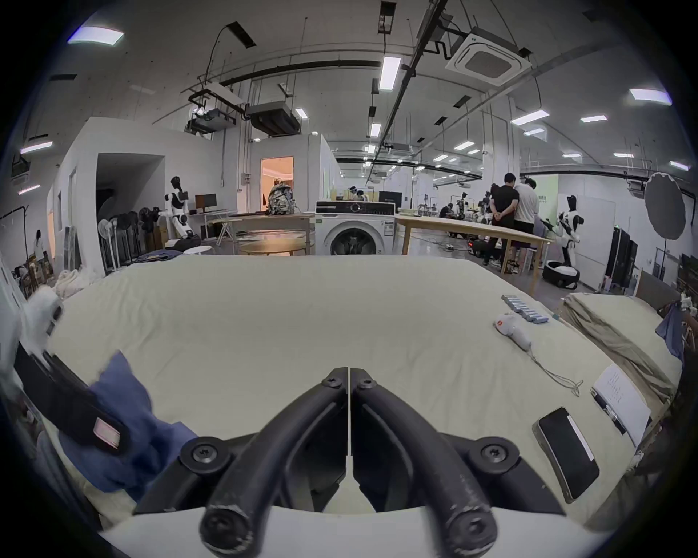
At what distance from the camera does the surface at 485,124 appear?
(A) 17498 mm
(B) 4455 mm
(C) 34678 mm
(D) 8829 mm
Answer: (B)
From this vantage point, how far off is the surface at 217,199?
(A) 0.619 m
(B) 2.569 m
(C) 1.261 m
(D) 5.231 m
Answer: (D)
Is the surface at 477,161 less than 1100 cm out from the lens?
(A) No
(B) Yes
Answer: (B)
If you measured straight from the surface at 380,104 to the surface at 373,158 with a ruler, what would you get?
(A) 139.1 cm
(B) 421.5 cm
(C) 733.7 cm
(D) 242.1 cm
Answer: (D)
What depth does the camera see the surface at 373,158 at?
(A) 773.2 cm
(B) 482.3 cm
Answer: (A)
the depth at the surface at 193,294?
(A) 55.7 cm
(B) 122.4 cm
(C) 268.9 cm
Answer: (A)
